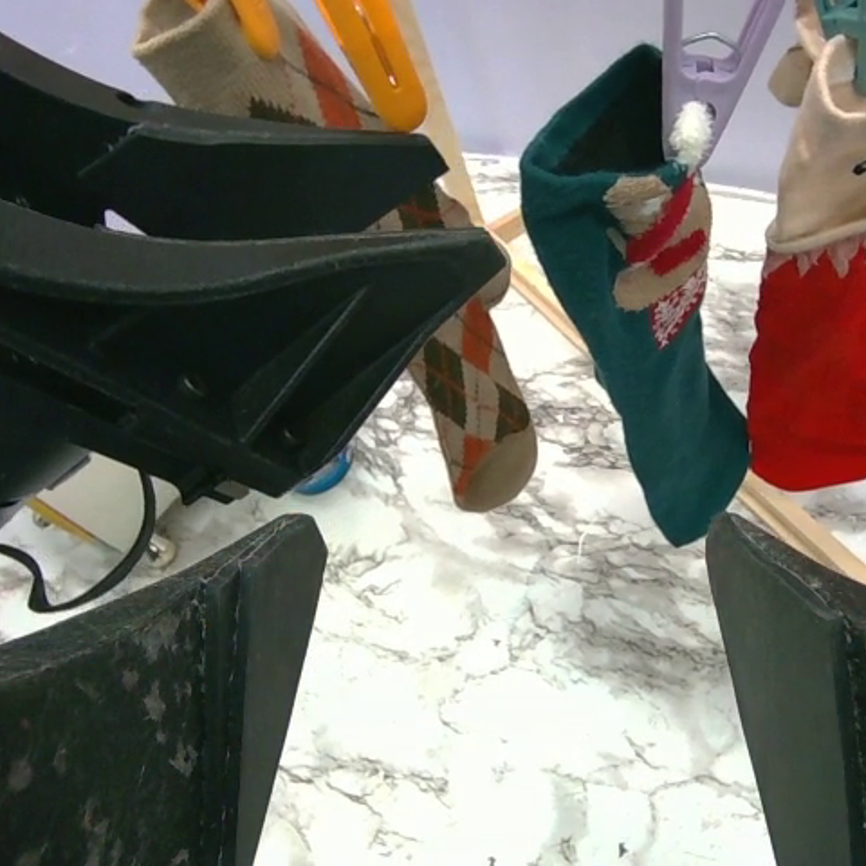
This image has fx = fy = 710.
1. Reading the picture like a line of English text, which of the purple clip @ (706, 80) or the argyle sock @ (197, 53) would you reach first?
The argyle sock.
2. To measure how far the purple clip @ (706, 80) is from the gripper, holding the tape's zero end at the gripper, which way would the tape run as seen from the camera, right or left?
Right.
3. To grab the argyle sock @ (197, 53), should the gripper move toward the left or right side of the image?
Left.
